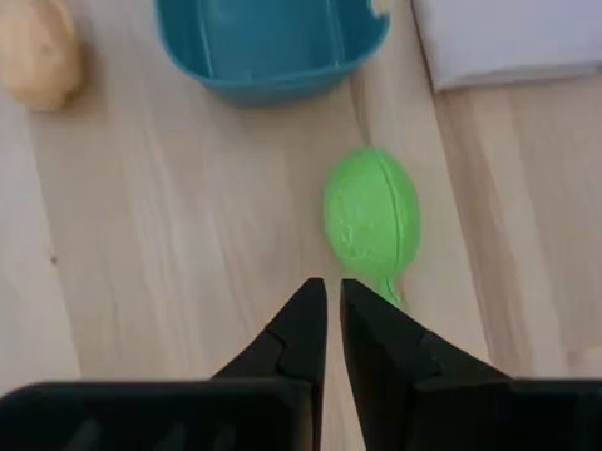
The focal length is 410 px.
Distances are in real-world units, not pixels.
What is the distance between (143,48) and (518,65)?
21.3 cm

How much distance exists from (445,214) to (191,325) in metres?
0.161

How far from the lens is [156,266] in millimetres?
231

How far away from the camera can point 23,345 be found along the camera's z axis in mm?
226

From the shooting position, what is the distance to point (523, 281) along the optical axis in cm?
24.0

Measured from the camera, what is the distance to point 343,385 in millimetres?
233

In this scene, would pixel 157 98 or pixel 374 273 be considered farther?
pixel 157 98

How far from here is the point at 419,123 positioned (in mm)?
241

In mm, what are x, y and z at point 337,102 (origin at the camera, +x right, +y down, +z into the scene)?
(22, -73, 240)

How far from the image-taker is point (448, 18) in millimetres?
231

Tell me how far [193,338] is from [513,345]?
18.7 cm

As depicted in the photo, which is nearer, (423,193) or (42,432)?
(42,432)

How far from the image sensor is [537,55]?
8.89 inches

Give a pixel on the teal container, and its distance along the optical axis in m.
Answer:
(272, 49), 0.237 m

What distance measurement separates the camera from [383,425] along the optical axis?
73mm

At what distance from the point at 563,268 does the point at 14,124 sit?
13.10 inches

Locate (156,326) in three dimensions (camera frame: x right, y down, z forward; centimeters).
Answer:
(-8.3, 5.8, 23.0)
